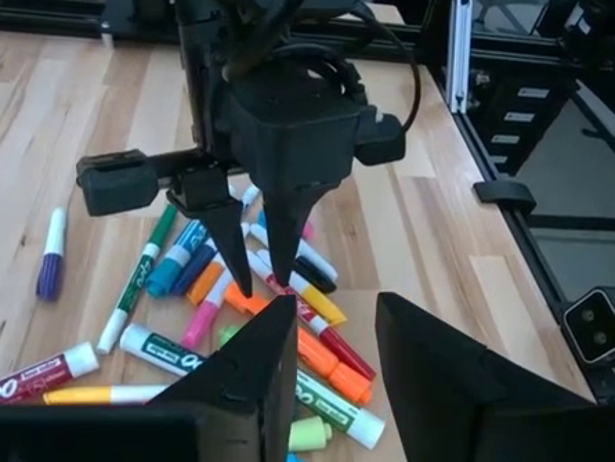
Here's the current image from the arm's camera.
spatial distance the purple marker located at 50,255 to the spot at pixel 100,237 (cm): 4.1
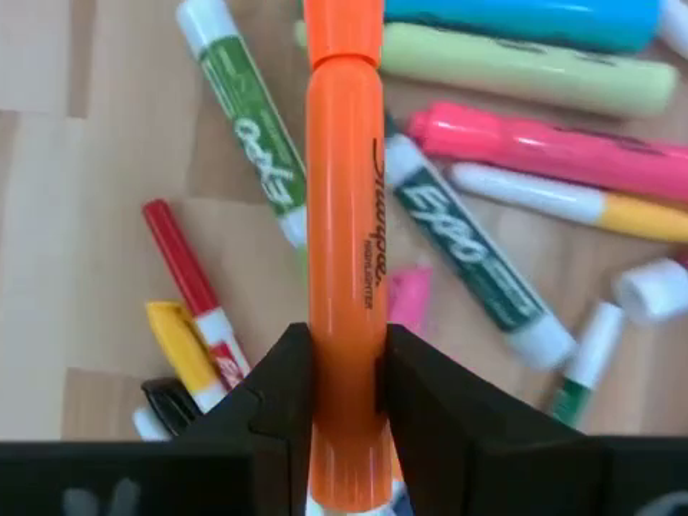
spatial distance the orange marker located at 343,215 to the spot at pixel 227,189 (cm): 9.6
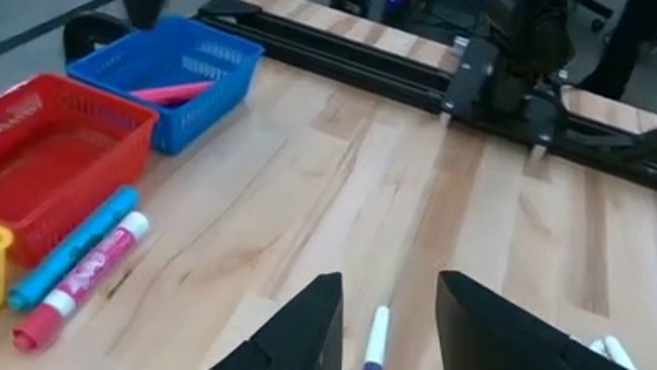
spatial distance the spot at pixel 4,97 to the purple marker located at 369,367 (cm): 34.4
